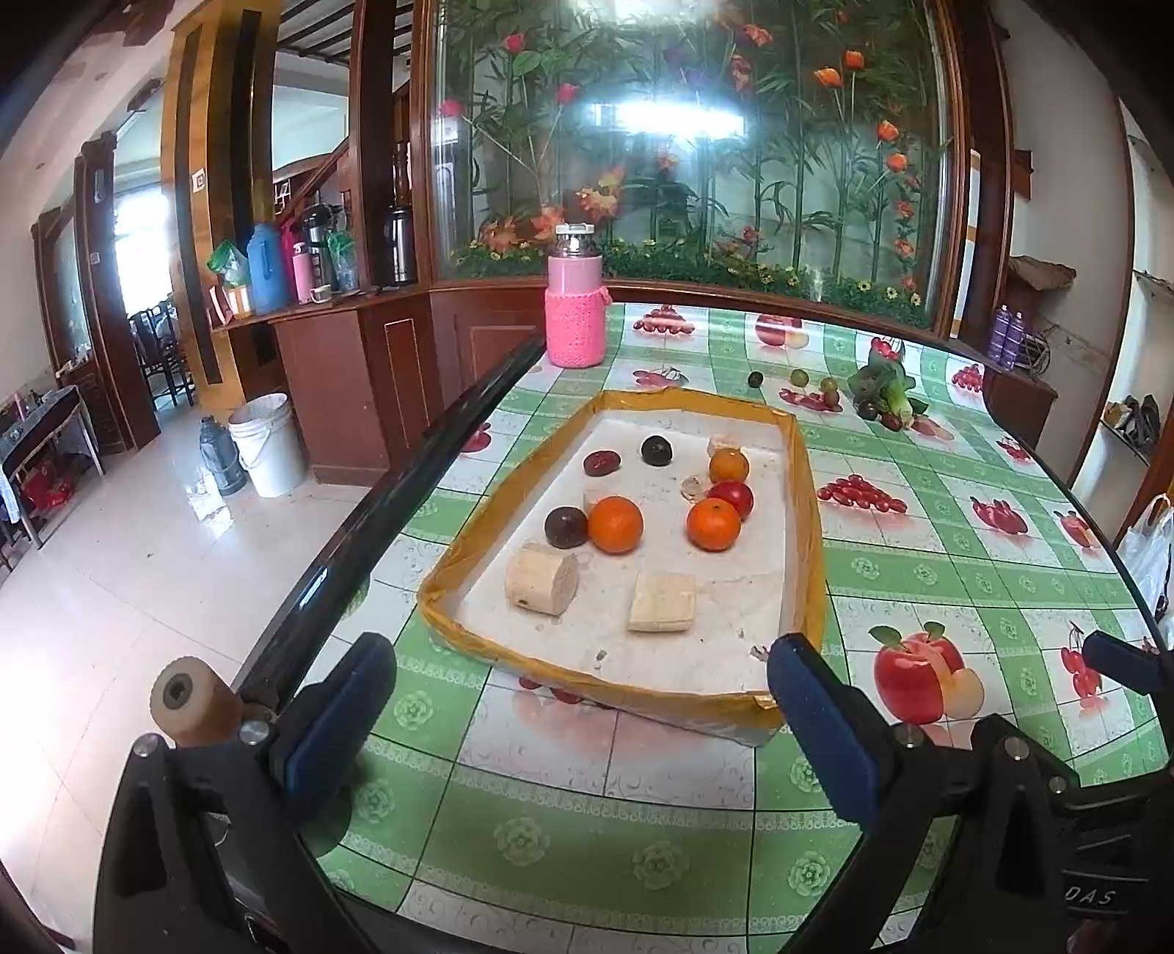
By my estimate, the beige chunk seen at (544, 574) is 0.229 metres from the camera.
Side to side, the width of the orange seen at (613, 521) is about 0.034 metres.
Measured from the camera, the plastic bag seen at (230, 273) is 1.186 metres away.
The distance between the lens and the orange seen at (613, 521) is 0.273 metres.
